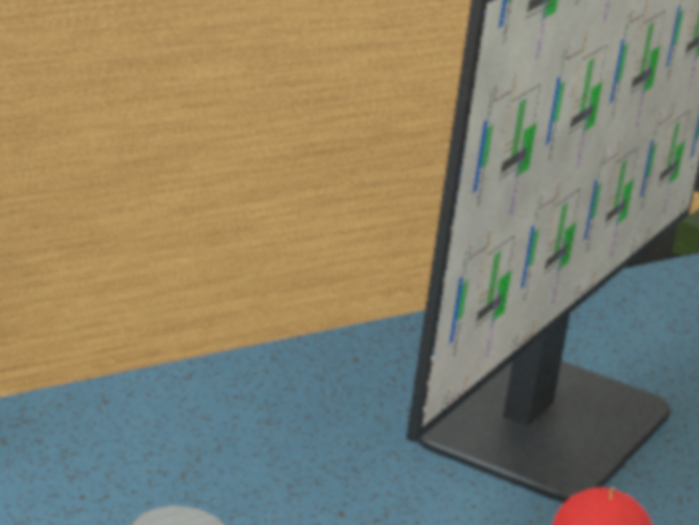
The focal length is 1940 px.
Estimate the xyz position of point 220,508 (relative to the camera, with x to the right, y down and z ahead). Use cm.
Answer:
(-10.4, 19.8, 155.6)

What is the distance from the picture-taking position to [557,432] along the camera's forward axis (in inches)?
67.20

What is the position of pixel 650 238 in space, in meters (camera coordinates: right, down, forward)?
(0.282, -0.022, 1.822)

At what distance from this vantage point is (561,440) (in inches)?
66.74

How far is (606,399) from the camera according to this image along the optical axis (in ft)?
5.817

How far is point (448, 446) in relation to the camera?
1664 millimetres

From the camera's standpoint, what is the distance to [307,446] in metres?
1.657

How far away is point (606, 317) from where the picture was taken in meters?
1.947

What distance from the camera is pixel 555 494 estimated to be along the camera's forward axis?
161.9cm

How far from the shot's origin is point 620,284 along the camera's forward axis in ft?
6.634

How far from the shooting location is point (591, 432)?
67.47 inches

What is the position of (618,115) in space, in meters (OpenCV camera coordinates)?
(0.224, -0.122, 1.628)
